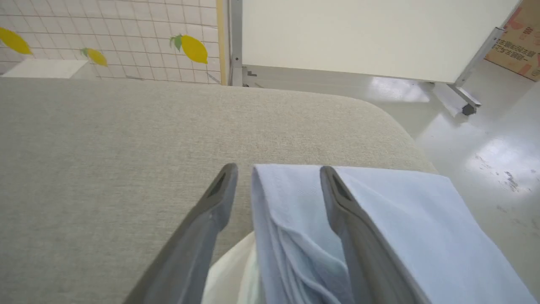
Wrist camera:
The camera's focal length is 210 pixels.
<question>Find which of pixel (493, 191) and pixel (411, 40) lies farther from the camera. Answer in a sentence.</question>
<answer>My answer is pixel (411, 40).</answer>
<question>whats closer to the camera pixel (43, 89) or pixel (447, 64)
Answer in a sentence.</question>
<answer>Pixel (43, 89) is nearer.</answer>
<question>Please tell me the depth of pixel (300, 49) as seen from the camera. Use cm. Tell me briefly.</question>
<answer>Estimated at 89.2 cm.</answer>
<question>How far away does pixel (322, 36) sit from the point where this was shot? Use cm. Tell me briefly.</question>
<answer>Somewhere near 86.1 cm.</answer>
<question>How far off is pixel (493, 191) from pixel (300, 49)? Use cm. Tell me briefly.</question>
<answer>Approximately 88.2 cm.</answer>
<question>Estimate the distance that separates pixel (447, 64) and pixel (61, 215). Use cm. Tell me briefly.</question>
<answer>Roughly 142.4 cm.</answer>
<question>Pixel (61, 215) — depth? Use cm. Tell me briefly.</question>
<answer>Around 14.3 cm.</answer>
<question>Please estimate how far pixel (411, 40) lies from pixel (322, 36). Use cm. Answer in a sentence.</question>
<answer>That's roughly 41.1 cm.</answer>
